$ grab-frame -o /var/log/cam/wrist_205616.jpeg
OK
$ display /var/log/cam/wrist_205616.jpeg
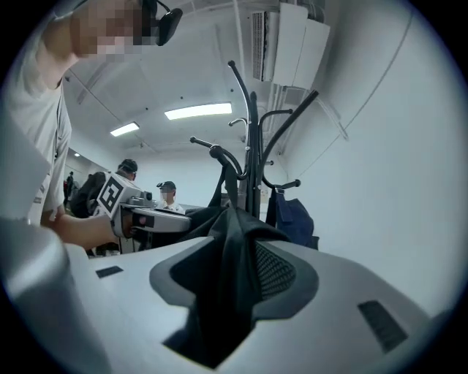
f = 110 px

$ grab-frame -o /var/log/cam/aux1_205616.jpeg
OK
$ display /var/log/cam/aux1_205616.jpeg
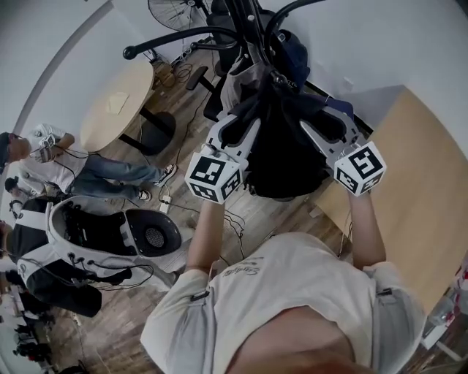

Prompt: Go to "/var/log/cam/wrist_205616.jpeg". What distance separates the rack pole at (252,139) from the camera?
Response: 0.29 meters

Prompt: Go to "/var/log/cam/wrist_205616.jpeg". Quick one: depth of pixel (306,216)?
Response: 0.21 meters

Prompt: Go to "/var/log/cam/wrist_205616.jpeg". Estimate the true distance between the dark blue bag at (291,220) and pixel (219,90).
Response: 2.40 meters

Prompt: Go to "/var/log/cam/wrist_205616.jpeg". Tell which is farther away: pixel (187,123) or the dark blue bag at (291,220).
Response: Pixel (187,123)

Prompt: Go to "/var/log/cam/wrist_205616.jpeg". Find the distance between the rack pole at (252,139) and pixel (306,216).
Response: 0.23 meters

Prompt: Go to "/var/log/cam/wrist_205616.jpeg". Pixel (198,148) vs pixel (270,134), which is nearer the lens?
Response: Pixel (270,134)

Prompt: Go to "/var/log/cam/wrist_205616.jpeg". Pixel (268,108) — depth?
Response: 1.67 meters

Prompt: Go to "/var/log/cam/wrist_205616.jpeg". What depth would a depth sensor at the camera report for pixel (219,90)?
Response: 1.68 meters

